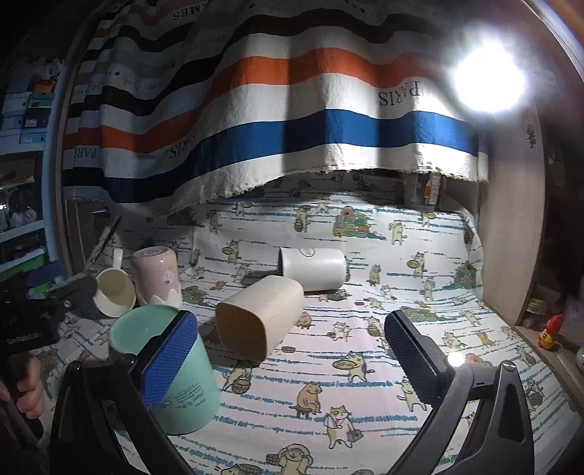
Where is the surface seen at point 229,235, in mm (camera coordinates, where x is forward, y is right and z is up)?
(477, -137, 25)

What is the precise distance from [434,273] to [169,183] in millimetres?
593

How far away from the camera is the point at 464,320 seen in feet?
0.905

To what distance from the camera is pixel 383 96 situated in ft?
1.230

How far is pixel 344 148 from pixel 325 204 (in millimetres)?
123

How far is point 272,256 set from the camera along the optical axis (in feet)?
1.529

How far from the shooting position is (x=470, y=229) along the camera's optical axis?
0.377m

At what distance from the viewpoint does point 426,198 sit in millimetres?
392

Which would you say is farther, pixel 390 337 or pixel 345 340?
pixel 345 340

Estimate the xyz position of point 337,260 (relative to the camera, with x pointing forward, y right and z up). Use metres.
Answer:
(0.379, 0.077, -0.024)

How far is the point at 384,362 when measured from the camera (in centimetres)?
21.8

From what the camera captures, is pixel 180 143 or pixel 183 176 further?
pixel 180 143

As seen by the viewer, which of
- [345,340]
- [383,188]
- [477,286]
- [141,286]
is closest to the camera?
[345,340]

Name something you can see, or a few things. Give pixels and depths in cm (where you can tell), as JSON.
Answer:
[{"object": "wooden side panel", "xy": [511, 238]}, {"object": "bright lamp", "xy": [489, 79]}, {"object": "white cup", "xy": [314, 269], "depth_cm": 36.6}, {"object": "mint green cup", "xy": [186, 380], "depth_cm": 12.4}, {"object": "small red figurine", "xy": [549, 331]}, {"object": "beige tumbler", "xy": [261, 316], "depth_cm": 20.9}]

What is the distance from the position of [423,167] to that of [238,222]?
0.386 meters

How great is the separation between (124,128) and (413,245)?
2.509 feet

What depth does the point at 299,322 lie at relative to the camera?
12.10 inches

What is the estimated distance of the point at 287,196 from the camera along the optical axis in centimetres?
51.7
